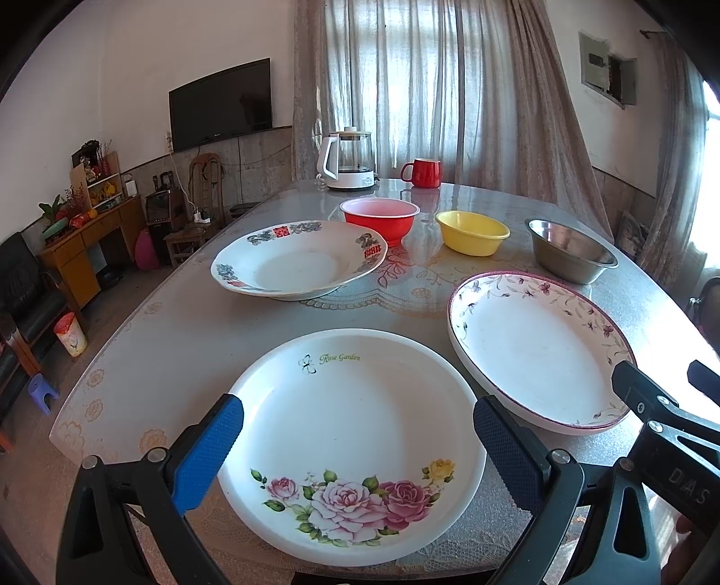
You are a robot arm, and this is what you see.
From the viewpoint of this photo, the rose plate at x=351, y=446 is 15.1 cm away.
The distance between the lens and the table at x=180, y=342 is 22.7 cm.
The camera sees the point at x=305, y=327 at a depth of 24.6 cm.
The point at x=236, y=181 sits 191.8 cm from the camera.
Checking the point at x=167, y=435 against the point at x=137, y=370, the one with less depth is the point at x=167, y=435.
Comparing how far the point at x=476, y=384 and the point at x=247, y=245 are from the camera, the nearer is the point at x=476, y=384.
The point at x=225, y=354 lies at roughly 21.8 cm from the camera.
